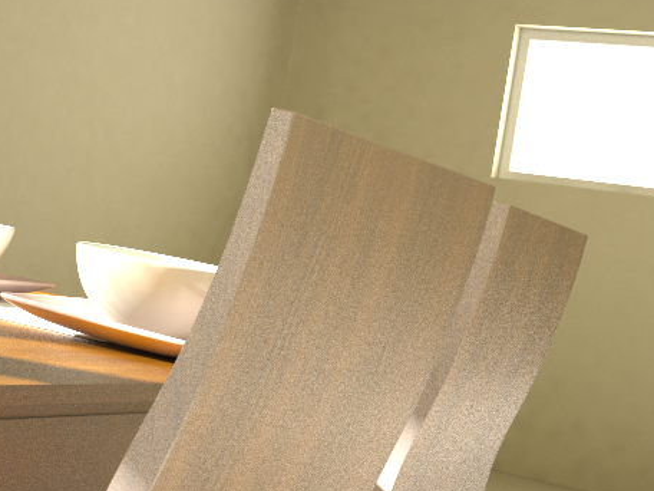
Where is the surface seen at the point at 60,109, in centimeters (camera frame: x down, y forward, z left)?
(-62, 579, 122)

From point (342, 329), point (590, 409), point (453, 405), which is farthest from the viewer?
point (590, 409)

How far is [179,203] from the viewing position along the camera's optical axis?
6732 mm

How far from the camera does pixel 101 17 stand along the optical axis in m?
5.95

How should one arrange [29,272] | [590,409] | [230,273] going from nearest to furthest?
[230,273]
[29,272]
[590,409]

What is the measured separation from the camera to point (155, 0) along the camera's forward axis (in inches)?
248

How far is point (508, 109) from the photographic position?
6.97 m

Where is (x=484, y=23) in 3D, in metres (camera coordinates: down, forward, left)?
(-1.22, 6.98, -0.86)

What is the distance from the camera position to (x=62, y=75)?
5765 millimetres

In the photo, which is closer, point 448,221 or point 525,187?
point 448,221

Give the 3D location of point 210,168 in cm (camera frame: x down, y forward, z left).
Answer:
(-42, 694, 64)

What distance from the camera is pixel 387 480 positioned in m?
1.32

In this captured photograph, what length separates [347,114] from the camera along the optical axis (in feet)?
24.0

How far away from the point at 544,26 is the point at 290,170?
6.25m

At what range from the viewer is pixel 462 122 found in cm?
698

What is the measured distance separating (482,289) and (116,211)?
16.8ft

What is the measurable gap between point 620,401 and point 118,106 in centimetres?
290

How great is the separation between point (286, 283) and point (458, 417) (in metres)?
0.61

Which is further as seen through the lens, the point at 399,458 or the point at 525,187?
the point at 525,187

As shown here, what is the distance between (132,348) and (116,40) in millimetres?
4801

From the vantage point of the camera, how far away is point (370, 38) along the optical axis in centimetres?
729

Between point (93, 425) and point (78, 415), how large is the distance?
0.08ft

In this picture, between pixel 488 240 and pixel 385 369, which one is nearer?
pixel 385 369
